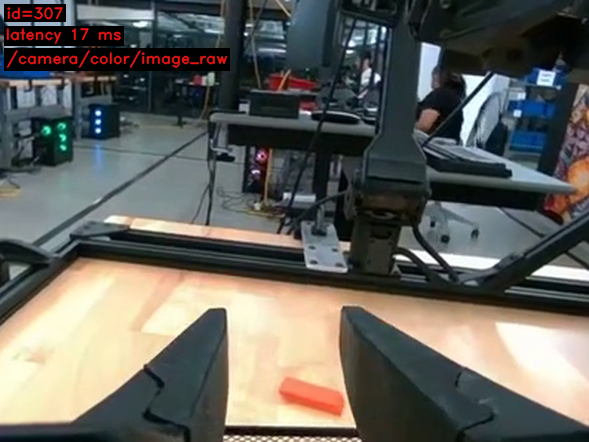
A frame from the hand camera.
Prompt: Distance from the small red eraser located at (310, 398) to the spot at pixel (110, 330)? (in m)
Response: 0.192 meters.

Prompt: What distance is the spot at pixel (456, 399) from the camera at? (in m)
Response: 0.067 meters.

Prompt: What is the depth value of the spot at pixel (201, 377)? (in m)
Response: 0.069 meters.

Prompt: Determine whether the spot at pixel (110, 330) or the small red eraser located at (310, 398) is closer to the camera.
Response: The small red eraser located at (310, 398).

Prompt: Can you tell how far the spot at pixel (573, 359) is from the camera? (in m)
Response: 0.492 meters.

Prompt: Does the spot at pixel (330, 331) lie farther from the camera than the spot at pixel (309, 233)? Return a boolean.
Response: False

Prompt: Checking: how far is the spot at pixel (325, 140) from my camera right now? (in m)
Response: 1.037 meters.

